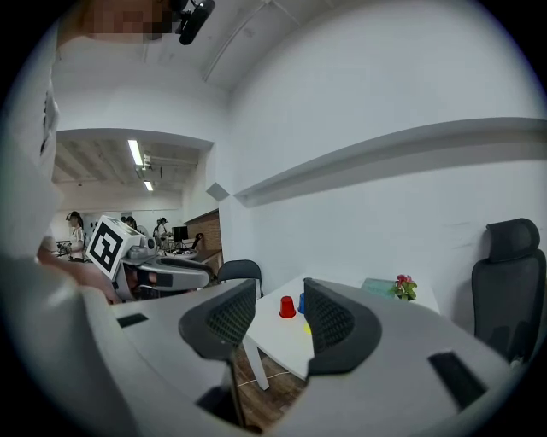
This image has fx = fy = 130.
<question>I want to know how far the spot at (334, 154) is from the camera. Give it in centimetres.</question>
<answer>60.0 centimetres, roughly.</answer>
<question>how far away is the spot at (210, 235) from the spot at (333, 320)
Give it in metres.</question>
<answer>About 3.058 metres.</answer>
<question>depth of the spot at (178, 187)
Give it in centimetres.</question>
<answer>Depth: 443.3 centimetres.</answer>
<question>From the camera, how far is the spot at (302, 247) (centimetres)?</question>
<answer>I'd estimate 93.1 centimetres.</answer>
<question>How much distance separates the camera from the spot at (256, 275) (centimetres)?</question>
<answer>I'd estimate 119.7 centimetres.</answer>
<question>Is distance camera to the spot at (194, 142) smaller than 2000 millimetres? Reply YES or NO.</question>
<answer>YES</answer>
